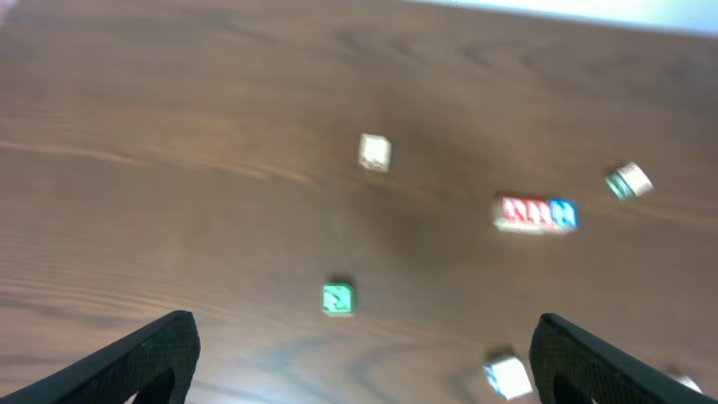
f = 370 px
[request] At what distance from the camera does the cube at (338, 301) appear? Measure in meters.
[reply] 0.400 meters
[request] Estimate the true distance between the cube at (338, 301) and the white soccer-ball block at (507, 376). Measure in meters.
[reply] 0.197 meters
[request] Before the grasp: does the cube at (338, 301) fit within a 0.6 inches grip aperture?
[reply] no
